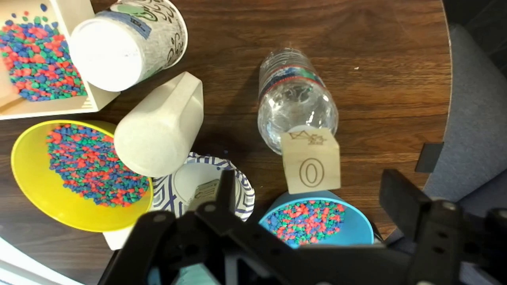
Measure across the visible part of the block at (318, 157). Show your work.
Actual size ~ 3.1 cm
Opposite edges: (282, 161), (339, 155)
Size in pixels = sqrt((339 - 282)**2 + (161 - 155)**2) = 57 px
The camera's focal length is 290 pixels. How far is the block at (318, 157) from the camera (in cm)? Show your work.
Distance from the camera = focal length * actual size / size in pixels = 290 * 3.1 / 57 = 15.8 cm
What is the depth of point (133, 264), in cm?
8.7
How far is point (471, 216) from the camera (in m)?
0.117
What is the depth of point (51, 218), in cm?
49.5
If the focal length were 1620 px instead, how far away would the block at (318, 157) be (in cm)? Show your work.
Distance from the camera = focal length * actual size / size in pixels = 1620 * 3.1 / 57 = 88.1 cm
